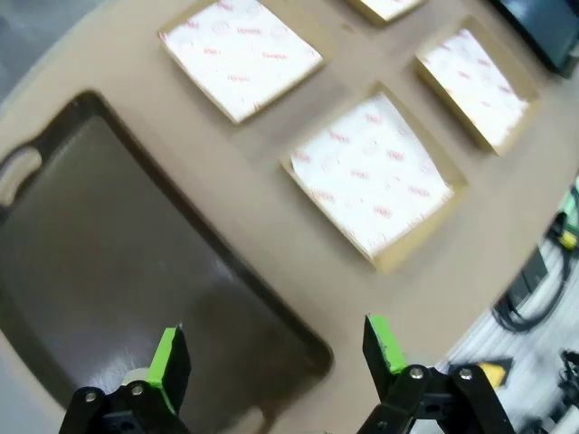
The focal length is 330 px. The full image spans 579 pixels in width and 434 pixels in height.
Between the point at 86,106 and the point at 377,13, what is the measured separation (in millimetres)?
328

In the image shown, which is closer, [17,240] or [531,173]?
[17,240]

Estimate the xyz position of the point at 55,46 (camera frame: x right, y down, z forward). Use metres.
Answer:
(-0.298, -0.231, 0.308)

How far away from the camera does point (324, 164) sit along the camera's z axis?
316 mm

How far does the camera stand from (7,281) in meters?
0.29

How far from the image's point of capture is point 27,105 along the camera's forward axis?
11.90 inches

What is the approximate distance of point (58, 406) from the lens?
0.29m

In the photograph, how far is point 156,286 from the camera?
11.88 inches

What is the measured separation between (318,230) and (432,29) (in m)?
0.29

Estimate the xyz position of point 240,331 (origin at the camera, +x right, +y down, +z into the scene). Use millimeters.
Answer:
(-43, 105, 306)

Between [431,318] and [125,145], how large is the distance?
0.37 metres

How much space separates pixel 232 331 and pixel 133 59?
12.38 inches

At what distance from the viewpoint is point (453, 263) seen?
32.3 centimetres

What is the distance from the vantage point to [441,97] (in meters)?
0.32

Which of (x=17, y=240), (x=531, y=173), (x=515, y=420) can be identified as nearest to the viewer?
(x=17, y=240)

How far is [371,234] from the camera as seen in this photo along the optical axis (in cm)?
31.6

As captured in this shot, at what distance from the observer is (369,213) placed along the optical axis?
1.040 feet

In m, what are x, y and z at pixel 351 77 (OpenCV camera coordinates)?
(0.072, -0.156, 0.323)

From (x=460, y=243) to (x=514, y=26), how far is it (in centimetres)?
34.3

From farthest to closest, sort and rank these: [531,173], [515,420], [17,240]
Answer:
1. [515,420]
2. [531,173]
3. [17,240]

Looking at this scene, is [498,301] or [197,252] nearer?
[197,252]

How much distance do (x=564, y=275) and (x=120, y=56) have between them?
2.736ft

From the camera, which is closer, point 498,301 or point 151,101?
point 151,101
